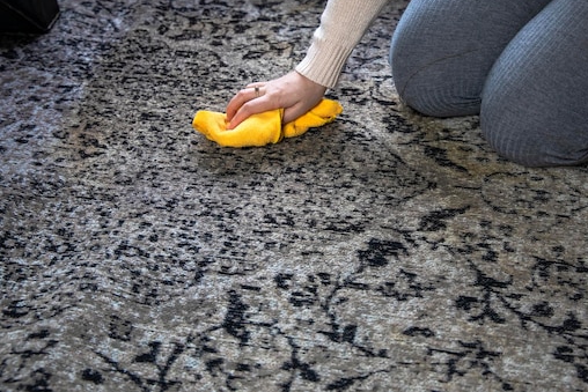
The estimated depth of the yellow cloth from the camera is 2.17 m.
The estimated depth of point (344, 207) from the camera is 2.09 m.
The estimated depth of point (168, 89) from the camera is 2.37 m.
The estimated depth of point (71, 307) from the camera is 1.90 m.
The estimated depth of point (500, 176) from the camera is 2.15 m.
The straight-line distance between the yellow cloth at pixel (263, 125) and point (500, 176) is 0.38 m.
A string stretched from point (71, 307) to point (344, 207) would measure 0.44 m.
